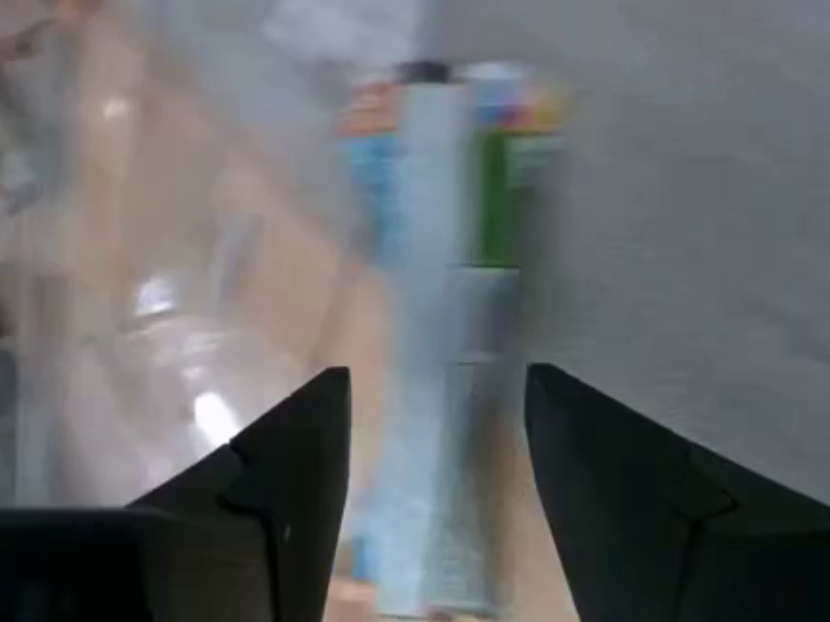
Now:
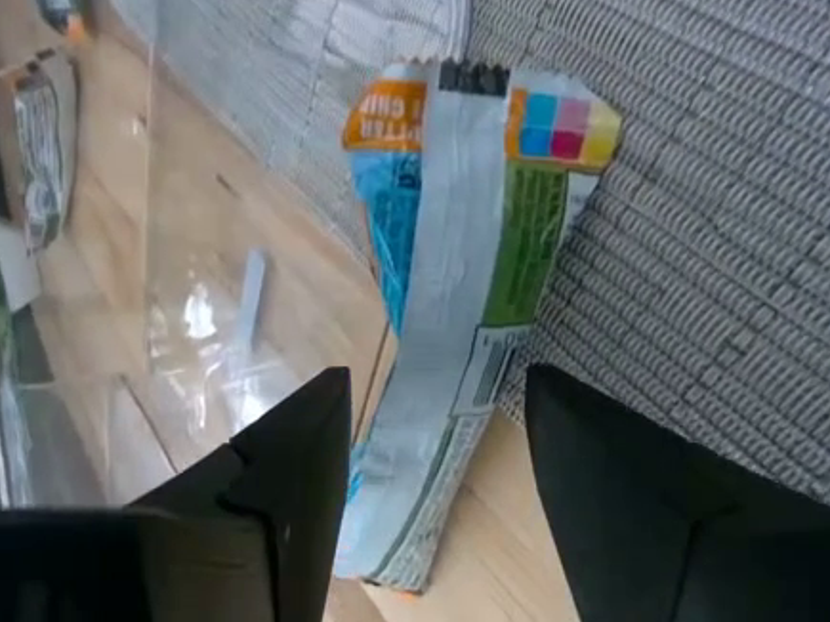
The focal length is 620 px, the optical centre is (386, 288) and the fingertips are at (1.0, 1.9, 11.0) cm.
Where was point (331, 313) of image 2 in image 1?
[307, 277]
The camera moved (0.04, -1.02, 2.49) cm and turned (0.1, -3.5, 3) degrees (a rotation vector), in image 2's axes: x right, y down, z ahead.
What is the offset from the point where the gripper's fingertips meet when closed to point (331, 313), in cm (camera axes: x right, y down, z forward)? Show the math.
Same point in image 1: (307, 277)
Lens distortion: small
Corrected for the turn = (307, 277) rotated by (-0.1, 3.5, -3) degrees = (345, 281)
Shift in y = 281 - 313 = -32 px
Pixels from centre = 281 - 288 = -7 px
Depth = (focal length × move down - pixels from centre × move ahead) / shift = (620 × (-1.02) - (-7) × 2.49) / (-32) = (-632.4 - (-17.43)) / (-32) = -614.97 / (-32) = 19.2 cm
Right of the camera = (x - centre x) × depth / focal length = (331 - 386) × 19.2 / 620 = -1.7 cm
Down from the camera = (y - centre y) × depth / focal length = (313 - 288) × 19.2 / 620 = 0.8 cm
From the fingertips = (right, down, depth) - fingertips = (-1.7, 0.8, 19.2) - (1.0, 1.9, 11.0) = (-2.7, -1.1, 8.2) cm
Is that point where the fingertips would close? no
